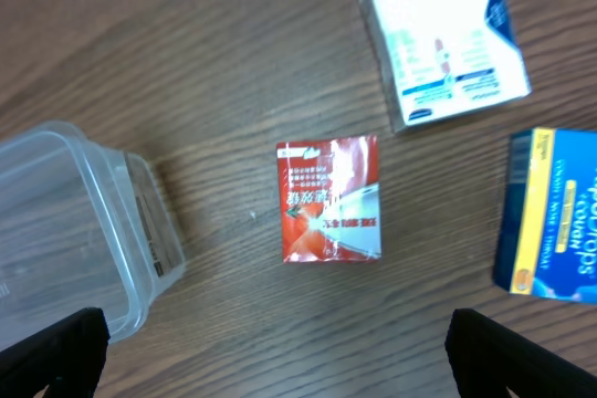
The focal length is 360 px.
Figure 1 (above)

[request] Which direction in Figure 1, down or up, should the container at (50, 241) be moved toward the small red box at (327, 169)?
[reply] up
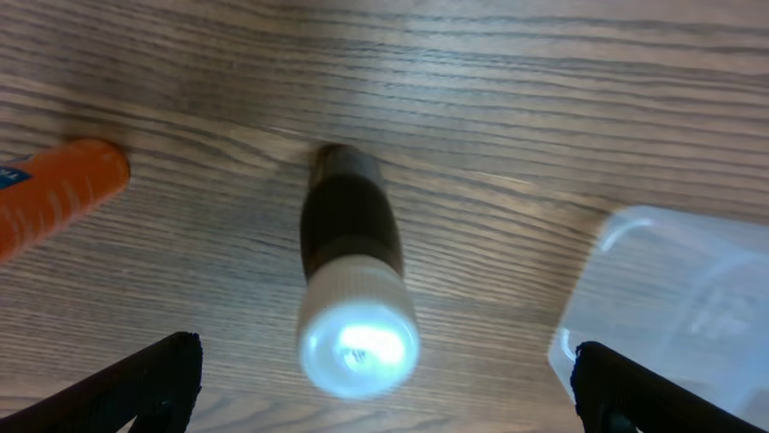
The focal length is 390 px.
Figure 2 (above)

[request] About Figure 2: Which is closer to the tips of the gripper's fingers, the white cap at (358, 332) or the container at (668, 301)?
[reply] the white cap
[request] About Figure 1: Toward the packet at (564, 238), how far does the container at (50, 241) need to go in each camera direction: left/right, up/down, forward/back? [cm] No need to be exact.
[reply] right by 39 centimeters / up by 1 centimeter / back by 9 centimeters
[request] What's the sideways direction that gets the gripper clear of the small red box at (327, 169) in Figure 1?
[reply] left
